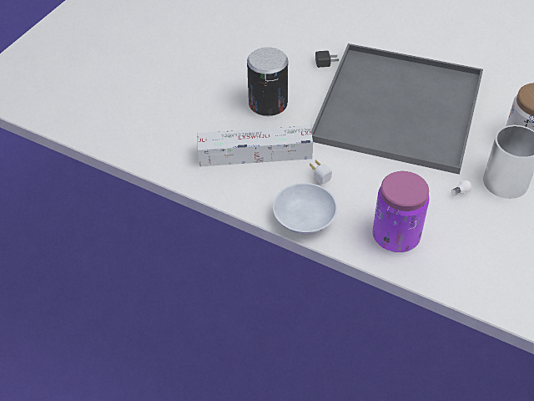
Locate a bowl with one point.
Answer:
[304,208]

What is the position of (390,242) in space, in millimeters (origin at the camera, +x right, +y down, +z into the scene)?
(193, 66, 1198)

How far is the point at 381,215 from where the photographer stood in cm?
117.1

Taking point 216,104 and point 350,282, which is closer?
point 216,104

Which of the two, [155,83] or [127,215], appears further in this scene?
[127,215]

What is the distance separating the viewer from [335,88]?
1475 mm

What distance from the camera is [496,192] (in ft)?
4.24

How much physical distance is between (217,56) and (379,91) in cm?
33.8

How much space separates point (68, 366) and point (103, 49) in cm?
90.7

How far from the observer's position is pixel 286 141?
1.33m

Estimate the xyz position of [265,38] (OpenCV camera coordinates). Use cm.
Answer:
(-0.3, -33.8, 158.8)

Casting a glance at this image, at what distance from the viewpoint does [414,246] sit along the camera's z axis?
121.1 cm

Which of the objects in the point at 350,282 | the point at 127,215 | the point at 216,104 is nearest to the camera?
the point at 216,104

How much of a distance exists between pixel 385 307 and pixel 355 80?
2.825 feet

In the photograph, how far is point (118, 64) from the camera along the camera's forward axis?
153.6 centimetres

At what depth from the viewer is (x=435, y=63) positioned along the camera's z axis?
4.957 ft

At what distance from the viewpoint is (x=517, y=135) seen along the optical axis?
127.9 centimetres

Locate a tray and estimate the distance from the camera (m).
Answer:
(400,108), 1.437 m

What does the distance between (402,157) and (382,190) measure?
0.690 ft
